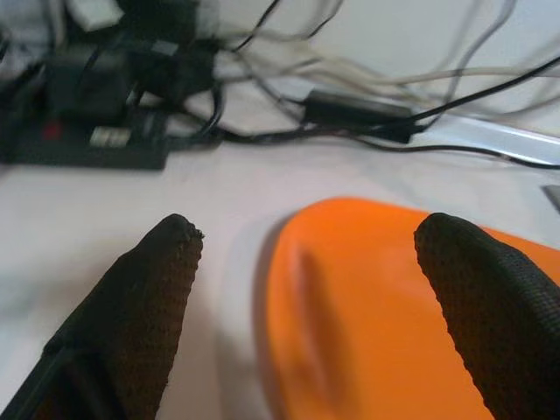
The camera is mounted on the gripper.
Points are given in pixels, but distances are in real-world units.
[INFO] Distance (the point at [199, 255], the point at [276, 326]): 7.4cm
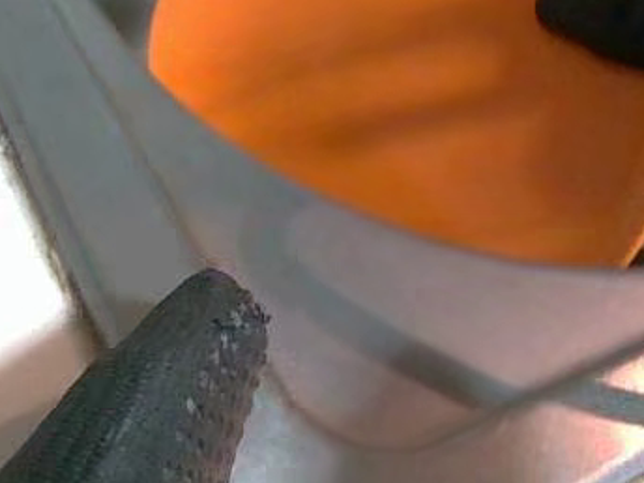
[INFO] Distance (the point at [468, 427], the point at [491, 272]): 4.1cm
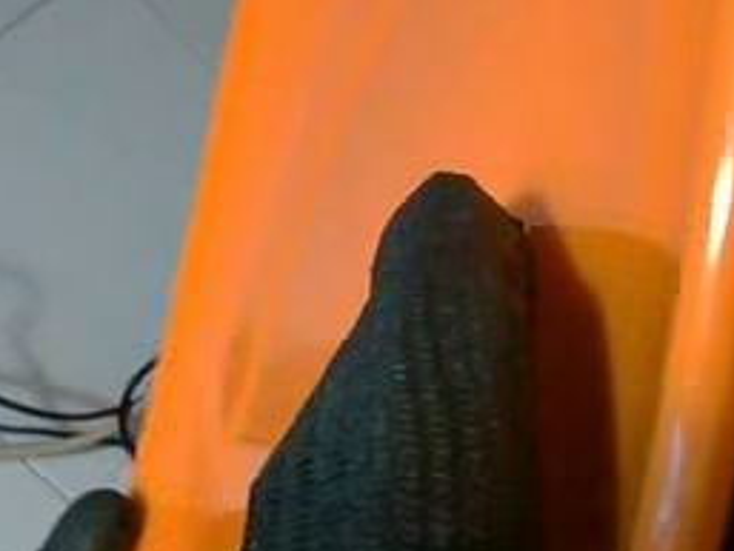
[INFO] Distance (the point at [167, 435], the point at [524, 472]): 20.3cm
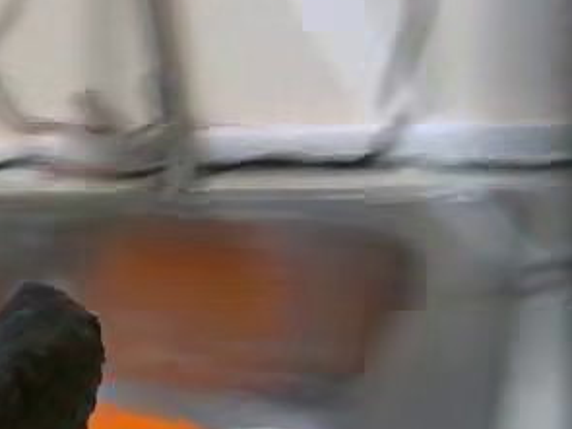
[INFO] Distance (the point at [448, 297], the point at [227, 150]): 32.0cm
